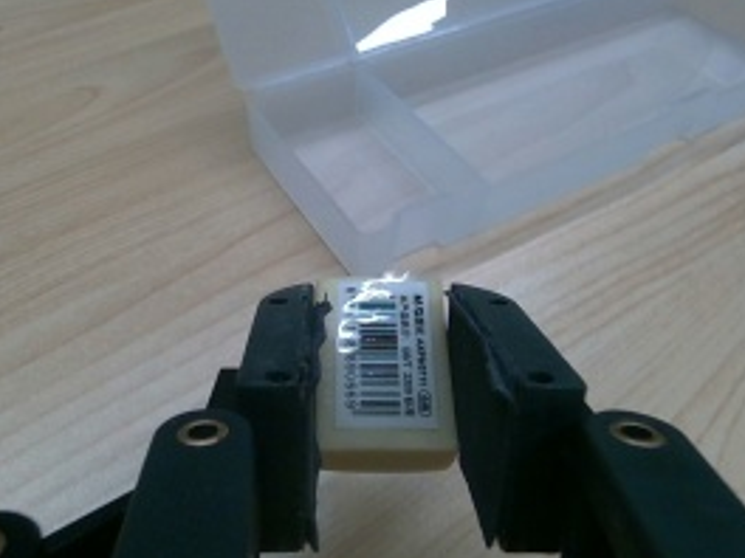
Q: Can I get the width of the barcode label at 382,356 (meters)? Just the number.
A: 0.015
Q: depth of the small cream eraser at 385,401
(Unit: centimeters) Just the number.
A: 9.1
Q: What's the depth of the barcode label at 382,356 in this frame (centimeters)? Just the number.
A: 9.5
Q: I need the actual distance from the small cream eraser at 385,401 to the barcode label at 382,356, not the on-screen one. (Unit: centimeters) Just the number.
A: 0.8
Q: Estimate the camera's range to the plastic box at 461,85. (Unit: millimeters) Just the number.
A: 234
